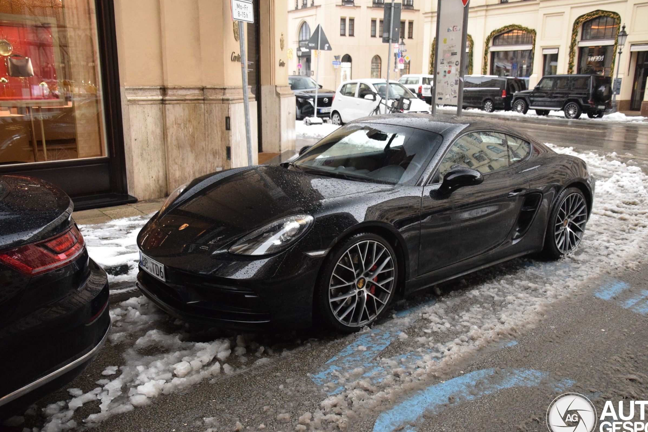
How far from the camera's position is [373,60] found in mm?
65606

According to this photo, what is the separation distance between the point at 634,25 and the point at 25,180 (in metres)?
34.8

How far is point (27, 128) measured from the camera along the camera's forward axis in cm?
687

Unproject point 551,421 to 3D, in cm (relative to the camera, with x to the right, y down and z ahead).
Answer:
(117, 106, 278)

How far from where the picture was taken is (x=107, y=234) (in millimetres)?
5724

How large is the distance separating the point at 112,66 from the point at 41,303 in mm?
5672

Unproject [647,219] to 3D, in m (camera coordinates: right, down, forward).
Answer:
(4.14, 0.04, 6.90)

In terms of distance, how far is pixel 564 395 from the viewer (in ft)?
9.81

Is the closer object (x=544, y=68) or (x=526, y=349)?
(x=526, y=349)

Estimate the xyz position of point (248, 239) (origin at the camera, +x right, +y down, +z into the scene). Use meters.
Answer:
(-0.46, 0.14, 3.28)

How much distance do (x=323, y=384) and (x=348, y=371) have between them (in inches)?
8.5

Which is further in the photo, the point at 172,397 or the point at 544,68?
the point at 544,68

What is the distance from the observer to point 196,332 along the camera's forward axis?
3625mm

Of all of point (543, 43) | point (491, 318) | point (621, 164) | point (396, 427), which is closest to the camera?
point (396, 427)

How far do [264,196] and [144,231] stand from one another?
93 centimetres

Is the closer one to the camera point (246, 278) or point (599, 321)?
point (246, 278)

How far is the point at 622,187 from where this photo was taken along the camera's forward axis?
28.8 ft

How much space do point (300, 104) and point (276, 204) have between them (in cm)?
1743

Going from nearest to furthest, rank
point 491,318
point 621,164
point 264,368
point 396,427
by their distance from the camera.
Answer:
point 396,427
point 264,368
point 491,318
point 621,164

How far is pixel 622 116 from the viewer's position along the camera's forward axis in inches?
1012

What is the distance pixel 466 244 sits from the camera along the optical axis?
4247 mm

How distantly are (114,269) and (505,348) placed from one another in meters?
3.20

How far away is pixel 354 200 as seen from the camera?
144 inches
